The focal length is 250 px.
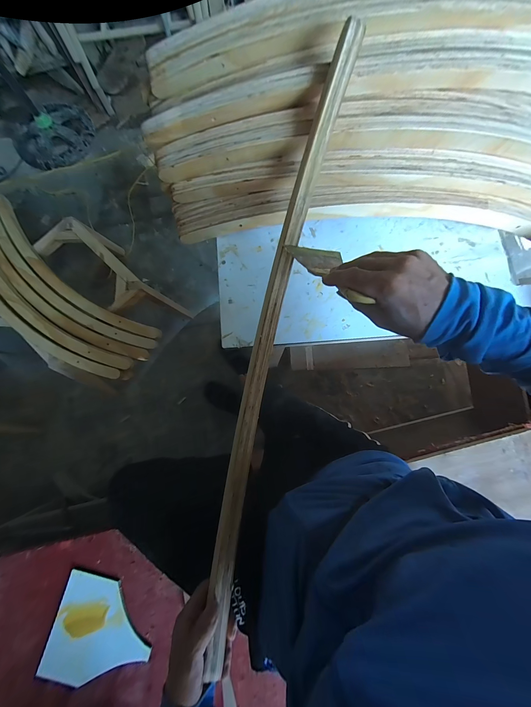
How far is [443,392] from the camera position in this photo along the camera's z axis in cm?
128.2

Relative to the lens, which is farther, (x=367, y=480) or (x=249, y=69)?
(x=249, y=69)

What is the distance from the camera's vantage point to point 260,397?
41.6 cm

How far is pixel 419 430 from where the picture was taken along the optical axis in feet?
3.247

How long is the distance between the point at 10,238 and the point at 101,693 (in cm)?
144.0

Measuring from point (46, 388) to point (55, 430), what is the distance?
0.920 ft

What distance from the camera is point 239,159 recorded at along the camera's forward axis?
466 millimetres

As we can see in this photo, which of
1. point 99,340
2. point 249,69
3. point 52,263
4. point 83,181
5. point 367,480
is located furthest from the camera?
point 83,181

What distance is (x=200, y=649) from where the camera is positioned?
308 millimetres

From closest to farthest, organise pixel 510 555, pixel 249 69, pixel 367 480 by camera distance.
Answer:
1. pixel 510 555
2. pixel 367 480
3. pixel 249 69

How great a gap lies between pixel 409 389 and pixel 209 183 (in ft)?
4.150

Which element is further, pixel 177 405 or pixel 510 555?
pixel 177 405

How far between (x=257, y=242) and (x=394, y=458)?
510 millimetres

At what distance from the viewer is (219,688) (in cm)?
48.1

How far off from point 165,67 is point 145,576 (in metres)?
0.983

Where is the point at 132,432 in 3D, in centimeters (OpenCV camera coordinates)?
(-62.0, 37.0, 116.3)

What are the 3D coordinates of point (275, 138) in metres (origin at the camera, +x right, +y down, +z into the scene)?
(0.017, -0.359, 0.415)

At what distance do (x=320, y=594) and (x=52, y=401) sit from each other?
1.554 metres

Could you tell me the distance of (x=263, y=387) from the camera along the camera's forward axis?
0.417 meters

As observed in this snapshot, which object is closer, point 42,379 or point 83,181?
point 42,379

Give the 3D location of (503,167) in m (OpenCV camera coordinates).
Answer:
(0.448, -0.350, 0.469)

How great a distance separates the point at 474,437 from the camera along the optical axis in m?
0.557

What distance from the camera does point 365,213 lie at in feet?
1.637
